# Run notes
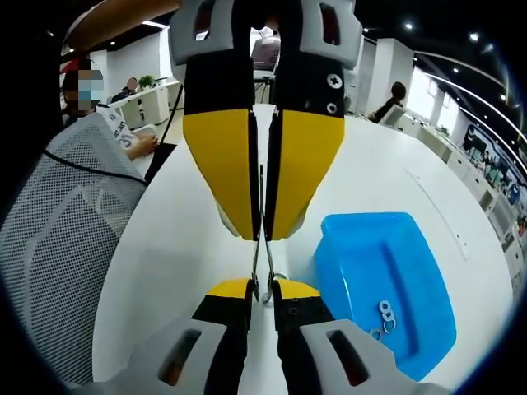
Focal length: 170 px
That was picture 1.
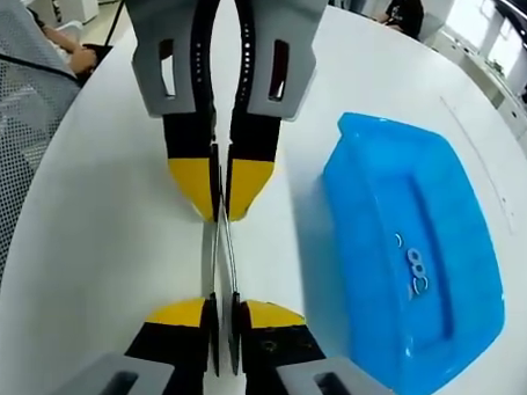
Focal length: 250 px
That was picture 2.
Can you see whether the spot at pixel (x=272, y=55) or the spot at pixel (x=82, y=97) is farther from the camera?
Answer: spot at pixel (x=82, y=97)
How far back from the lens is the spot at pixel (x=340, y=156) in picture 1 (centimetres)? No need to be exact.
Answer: 34
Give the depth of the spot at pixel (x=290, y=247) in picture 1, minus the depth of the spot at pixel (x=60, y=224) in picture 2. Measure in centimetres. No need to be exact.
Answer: 6
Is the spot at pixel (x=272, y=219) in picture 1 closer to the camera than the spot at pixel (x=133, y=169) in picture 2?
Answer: Yes.
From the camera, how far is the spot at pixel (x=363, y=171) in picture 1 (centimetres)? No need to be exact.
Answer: 31
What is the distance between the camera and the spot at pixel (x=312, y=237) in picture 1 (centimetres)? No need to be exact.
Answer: 19
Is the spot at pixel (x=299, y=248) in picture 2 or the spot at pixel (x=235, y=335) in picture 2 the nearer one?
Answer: spot at pixel (x=235, y=335) in picture 2
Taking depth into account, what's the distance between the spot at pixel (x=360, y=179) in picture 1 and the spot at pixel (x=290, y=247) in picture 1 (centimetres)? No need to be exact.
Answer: 20
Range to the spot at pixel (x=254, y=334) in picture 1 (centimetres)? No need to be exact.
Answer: 11
